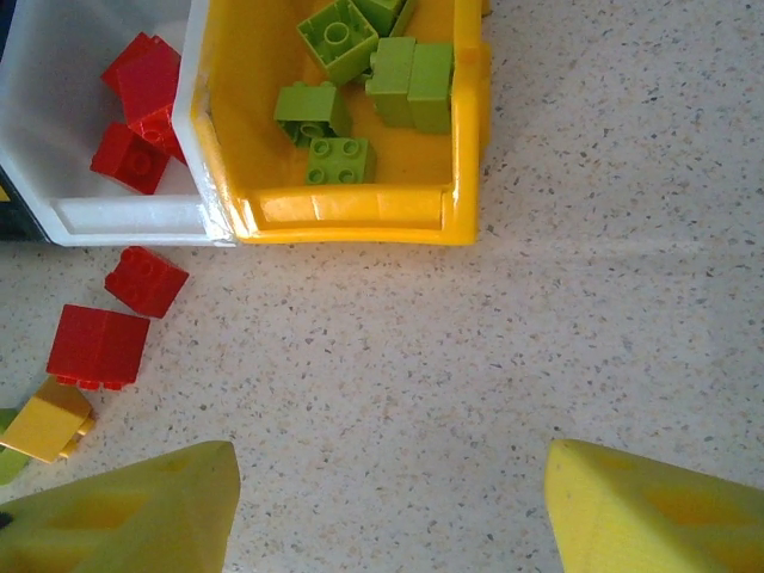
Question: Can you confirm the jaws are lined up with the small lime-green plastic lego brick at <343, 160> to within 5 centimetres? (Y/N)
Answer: Y

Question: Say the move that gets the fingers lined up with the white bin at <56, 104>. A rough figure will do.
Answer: 18 centimetres to the left, 5 centimetres up

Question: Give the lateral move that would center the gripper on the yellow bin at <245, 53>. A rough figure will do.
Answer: 7 centimetres to the left

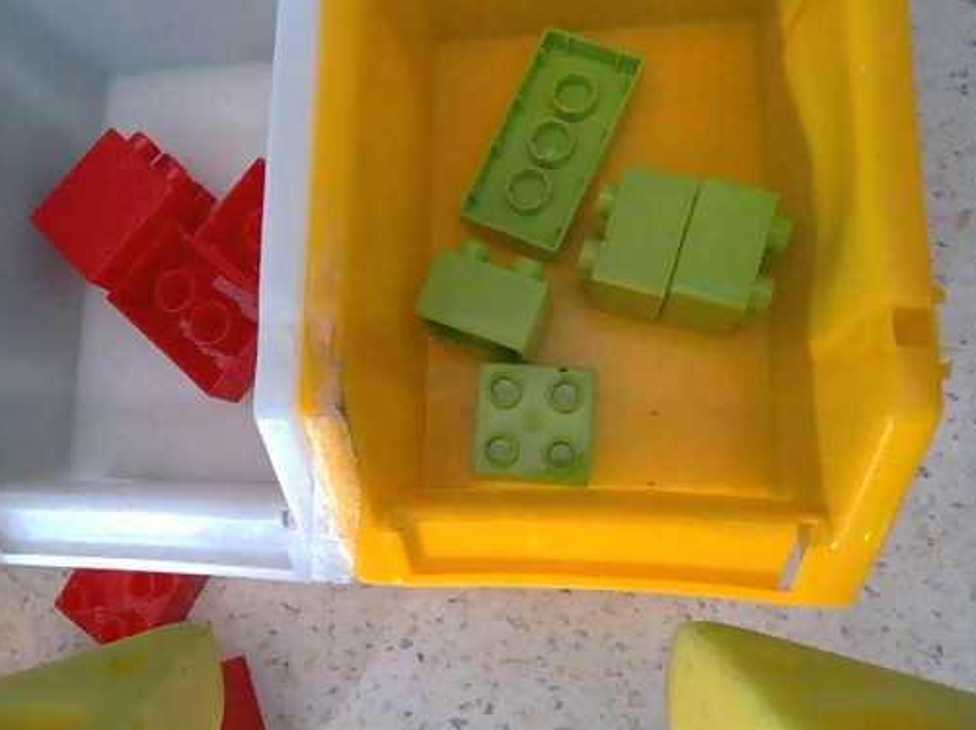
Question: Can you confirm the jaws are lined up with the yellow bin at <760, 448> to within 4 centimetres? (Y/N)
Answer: N

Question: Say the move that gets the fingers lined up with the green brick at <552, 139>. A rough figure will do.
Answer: 3 centimetres to the right, 4 centimetres up

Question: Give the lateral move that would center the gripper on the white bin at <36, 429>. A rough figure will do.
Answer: 13 centimetres to the left

